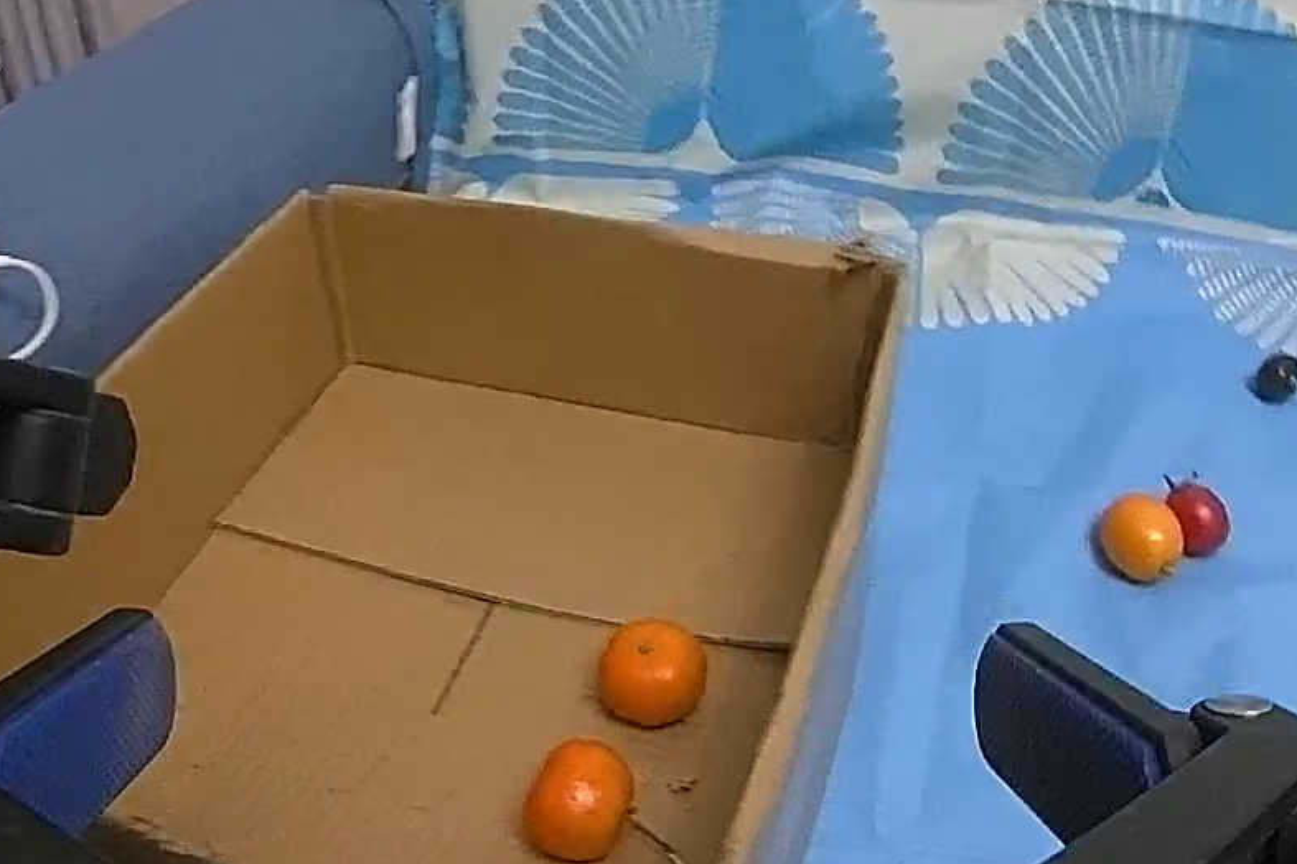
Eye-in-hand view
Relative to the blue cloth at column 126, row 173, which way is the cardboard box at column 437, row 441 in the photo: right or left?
right
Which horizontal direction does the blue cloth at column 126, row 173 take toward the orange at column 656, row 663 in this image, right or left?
right
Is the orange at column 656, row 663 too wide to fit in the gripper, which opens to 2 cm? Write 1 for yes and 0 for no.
1
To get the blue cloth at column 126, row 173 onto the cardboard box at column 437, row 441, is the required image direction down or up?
down
